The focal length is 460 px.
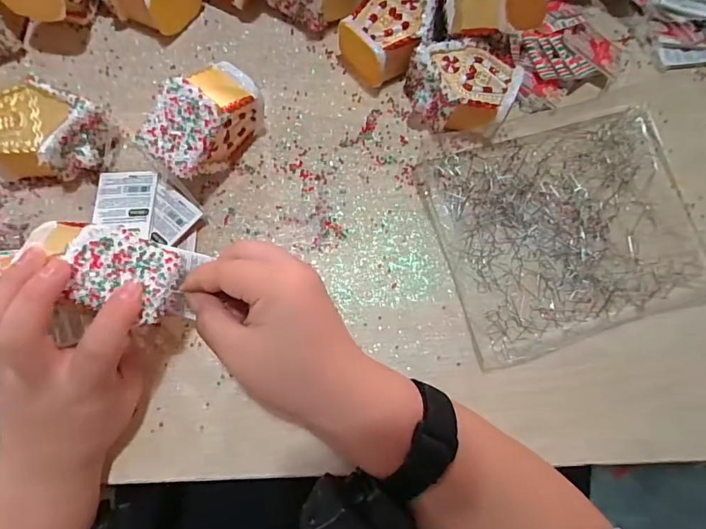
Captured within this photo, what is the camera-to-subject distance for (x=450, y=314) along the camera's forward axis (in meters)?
0.35

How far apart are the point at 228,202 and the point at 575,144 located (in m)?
0.29

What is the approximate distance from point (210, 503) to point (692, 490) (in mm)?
1059

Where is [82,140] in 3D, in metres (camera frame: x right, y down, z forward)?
(-0.195, -0.090, 0.330)

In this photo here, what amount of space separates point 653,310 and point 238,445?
1.069ft

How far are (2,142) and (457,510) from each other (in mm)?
377

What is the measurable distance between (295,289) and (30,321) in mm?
130

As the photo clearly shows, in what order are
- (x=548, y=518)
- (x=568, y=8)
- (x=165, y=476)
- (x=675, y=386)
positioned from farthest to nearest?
1. (x=568, y=8)
2. (x=675, y=386)
3. (x=165, y=476)
4. (x=548, y=518)

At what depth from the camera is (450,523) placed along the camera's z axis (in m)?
0.27

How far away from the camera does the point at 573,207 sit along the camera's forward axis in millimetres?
362

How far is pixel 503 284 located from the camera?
35.2cm

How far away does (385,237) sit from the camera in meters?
0.36

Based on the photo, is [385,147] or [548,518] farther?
[385,147]

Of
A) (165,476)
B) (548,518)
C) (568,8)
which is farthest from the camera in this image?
(568,8)

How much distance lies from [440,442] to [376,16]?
0.31 m

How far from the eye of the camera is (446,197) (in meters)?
0.36

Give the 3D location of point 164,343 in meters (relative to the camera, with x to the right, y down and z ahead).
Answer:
(-0.137, 0.057, 0.335)

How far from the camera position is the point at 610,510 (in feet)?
3.31

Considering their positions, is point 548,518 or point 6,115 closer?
point 548,518

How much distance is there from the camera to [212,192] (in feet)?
1.18

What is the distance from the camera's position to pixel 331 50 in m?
0.39

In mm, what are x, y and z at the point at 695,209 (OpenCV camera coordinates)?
(280, -46, 366)
